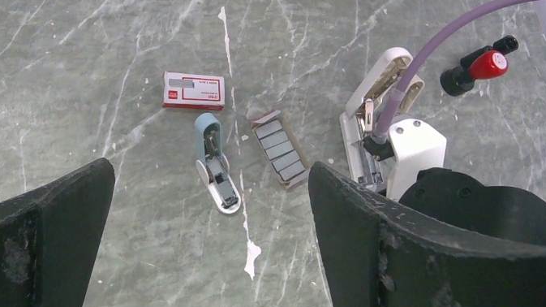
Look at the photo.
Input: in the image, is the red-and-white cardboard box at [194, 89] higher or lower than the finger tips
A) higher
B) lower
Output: A
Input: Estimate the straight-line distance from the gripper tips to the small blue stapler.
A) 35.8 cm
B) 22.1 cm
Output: B
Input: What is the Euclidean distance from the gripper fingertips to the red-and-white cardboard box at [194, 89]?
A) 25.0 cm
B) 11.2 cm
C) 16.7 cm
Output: A
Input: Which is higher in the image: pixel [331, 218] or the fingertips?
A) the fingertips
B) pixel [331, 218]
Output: A
